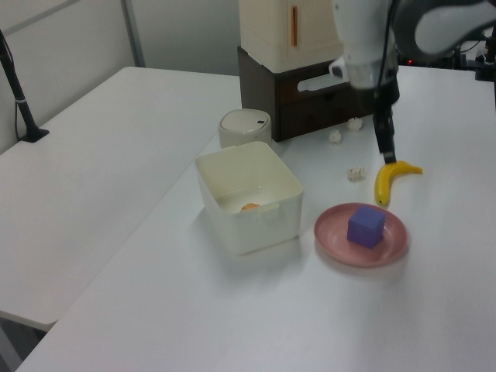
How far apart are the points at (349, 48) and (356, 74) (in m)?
0.047
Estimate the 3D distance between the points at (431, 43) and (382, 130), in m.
0.200
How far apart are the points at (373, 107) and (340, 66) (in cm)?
9.6
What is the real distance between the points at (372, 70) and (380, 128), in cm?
10.7
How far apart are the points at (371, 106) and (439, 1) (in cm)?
23.0
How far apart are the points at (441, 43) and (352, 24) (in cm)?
14.6
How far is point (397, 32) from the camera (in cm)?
70.4
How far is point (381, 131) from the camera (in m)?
0.852
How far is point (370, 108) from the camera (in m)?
0.864
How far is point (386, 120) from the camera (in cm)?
86.8
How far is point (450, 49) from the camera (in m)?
0.704
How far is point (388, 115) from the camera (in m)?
0.886
